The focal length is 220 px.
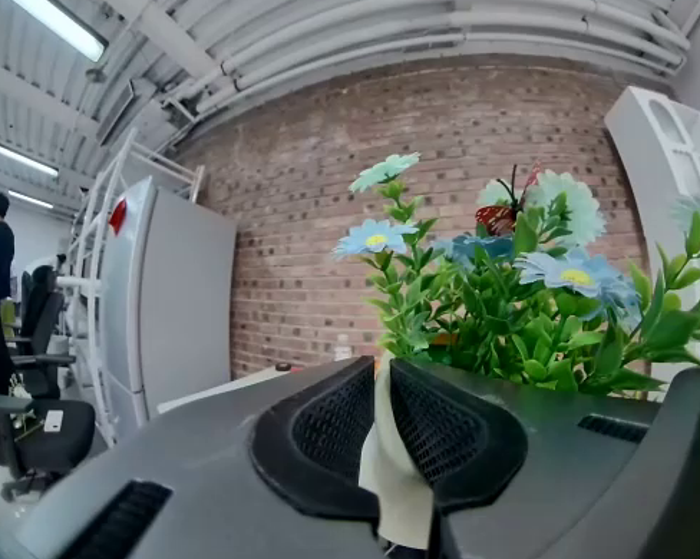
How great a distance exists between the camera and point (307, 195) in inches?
42.71

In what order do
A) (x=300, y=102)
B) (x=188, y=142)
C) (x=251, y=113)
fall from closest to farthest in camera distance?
(x=300, y=102) < (x=251, y=113) < (x=188, y=142)

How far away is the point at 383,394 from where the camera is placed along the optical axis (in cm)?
11.0

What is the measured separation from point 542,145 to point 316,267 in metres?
1.249

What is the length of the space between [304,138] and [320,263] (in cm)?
77.3

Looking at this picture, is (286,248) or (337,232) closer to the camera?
(337,232)

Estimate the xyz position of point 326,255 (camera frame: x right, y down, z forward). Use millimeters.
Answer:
(-113, -110, 1022)

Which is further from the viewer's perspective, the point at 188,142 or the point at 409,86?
the point at 188,142

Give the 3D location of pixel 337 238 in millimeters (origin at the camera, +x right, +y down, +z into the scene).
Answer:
(-59, -191, 1006)

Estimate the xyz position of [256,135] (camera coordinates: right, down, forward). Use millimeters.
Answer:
(-692, -993, 1293)

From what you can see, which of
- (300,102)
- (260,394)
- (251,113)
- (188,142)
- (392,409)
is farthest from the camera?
(188,142)

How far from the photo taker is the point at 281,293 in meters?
1.101

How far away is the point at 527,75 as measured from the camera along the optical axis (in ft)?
2.153

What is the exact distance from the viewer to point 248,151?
1.299m

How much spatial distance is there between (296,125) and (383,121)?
581mm

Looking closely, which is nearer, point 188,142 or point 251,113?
point 251,113

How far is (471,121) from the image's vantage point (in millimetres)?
790

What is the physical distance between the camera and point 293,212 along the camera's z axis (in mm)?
1109

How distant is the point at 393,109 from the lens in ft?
3.078

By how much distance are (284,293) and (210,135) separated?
1.682 m

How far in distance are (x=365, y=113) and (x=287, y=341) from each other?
50.65 inches

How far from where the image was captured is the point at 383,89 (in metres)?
0.966

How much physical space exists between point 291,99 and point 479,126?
125.3cm
